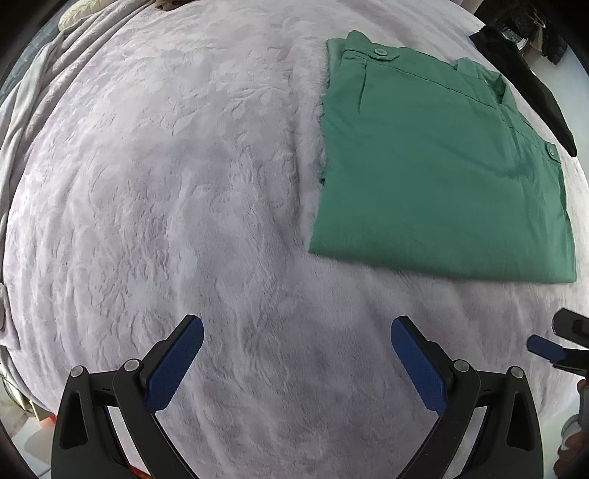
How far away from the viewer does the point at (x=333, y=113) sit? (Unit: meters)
0.182 m.
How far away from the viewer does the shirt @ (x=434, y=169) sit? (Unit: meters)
0.171 m.
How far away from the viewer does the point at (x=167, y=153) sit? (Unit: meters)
0.181 m.
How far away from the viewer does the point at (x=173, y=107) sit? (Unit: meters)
0.191 m.
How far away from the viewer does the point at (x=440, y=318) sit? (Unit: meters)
0.164 m.
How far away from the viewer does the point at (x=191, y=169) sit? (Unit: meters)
0.177 m.
